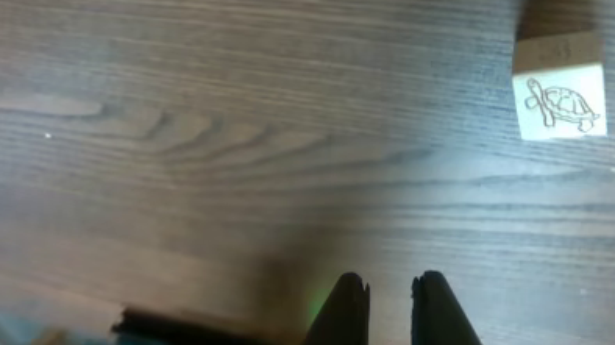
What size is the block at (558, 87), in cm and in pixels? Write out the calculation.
Actual span ≈ 3.9 cm
Edge pixels: (555, 37), (562, 138)
Span in the image = √((562 - 555)² + (138 - 37)²) = 101 px
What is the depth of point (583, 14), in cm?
19.1
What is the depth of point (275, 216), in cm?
29.9
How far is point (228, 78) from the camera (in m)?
0.251
